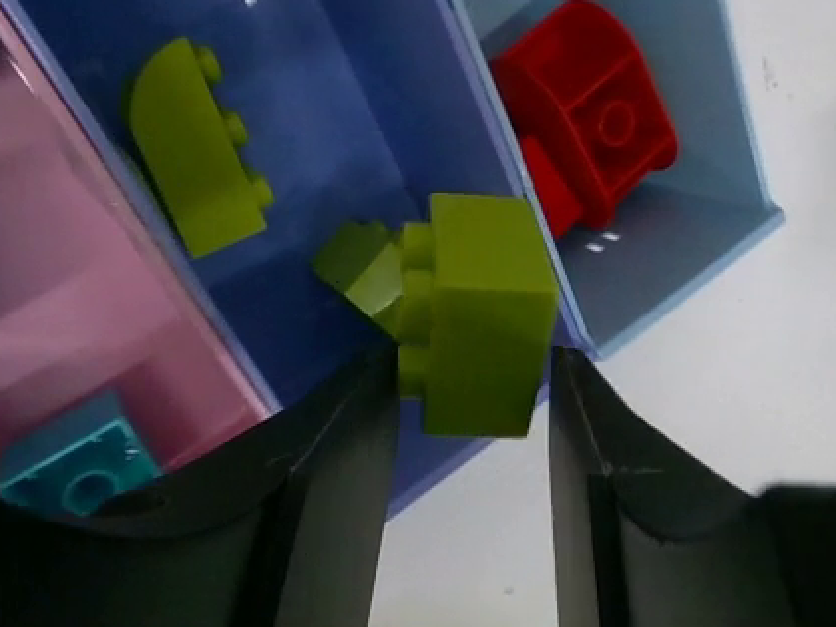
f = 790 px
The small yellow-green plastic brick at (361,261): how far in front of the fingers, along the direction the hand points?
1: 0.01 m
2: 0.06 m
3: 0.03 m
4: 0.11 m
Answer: 2: 0.06 m
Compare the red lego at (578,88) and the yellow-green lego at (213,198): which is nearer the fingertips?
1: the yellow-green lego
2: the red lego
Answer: 1: the yellow-green lego
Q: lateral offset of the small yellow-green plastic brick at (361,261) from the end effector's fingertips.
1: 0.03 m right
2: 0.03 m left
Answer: 2: 0.03 m left
